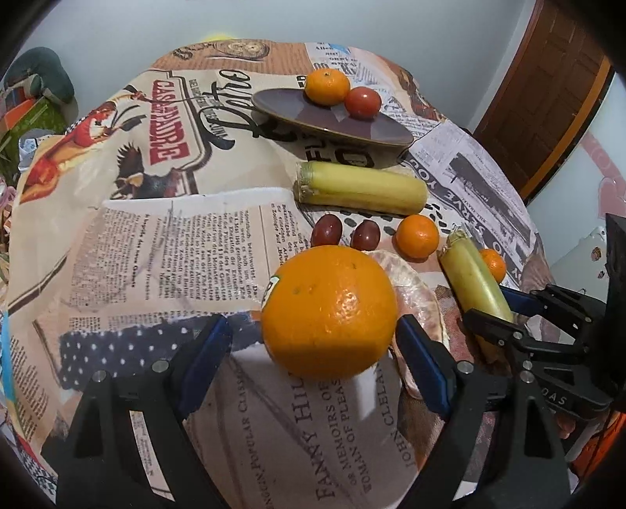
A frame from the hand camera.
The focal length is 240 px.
Please compute the straight-line distance between the large orange at (x=329, y=311) and the mandarin at (x=327, y=86). [centimetres] Digits only. Answer: 29.7
Does the tomato at (x=363, y=103) or point (x=329, y=293) sit farther from the camera? Answer: tomato at (x=363, y=103)
If I'm looking through this camera, how far away is the large orange at (x=329, y=311) (centimetres)? Digits only. Answer: 8.5
Which one's nearer, the mandarin at (x=327, y=86) or point (x=116, y=337)? Answer: point (x=116, y=337)
How far are the tomato at (x=363, y=103) and point (x=116, y=337) from each other (centimetres)? Digits only. Answer: 34.6
how far is point (x=247, y=273) from point (x=337, y=425) in real life
[centimetres] Digits only. Answer: 10.1
